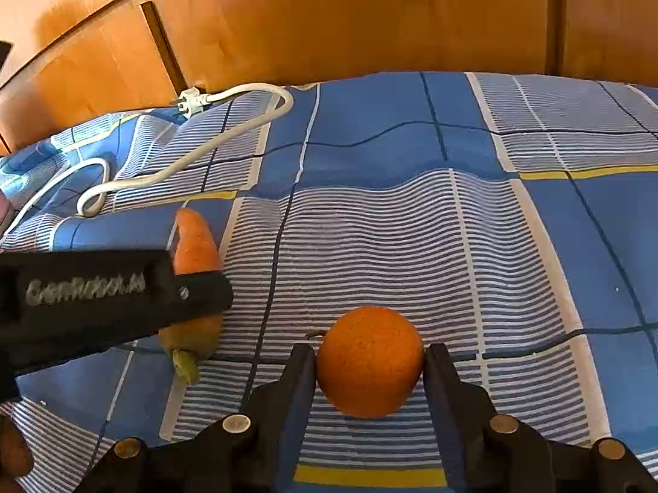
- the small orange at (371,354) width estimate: 0.03 m
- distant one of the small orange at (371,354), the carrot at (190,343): the carrot
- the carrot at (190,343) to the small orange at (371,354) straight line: 0.08 m
